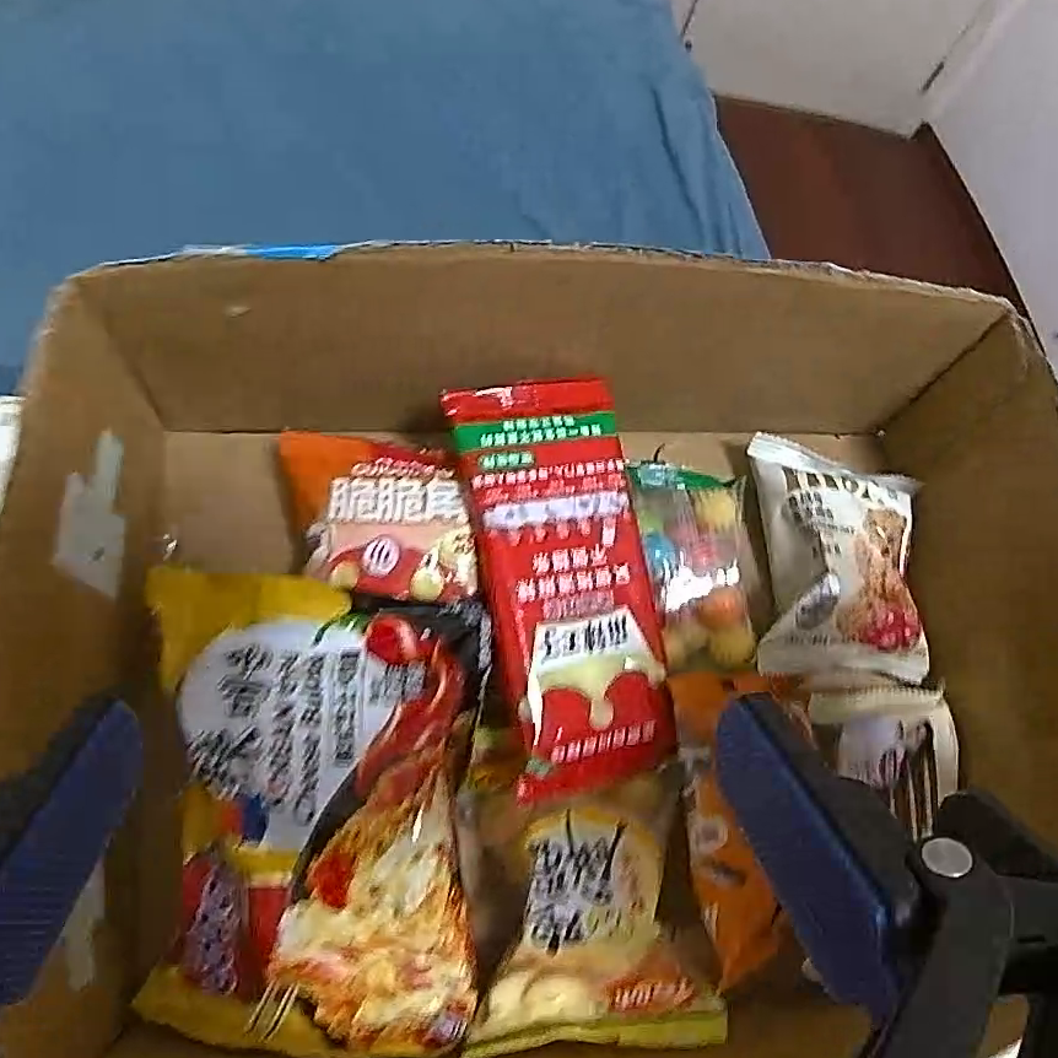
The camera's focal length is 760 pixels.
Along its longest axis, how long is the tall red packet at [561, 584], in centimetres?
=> about 13.0 centimetres
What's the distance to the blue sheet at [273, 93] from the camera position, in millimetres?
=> about 793 millimetres
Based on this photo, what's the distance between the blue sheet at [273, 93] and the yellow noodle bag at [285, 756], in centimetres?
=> about 82.0 centimetres
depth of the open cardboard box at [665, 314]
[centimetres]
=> about 21.9 centimetres
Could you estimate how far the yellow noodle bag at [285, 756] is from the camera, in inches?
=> about 7.9 inches
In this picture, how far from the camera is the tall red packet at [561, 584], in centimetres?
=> about 22.5 centimetres
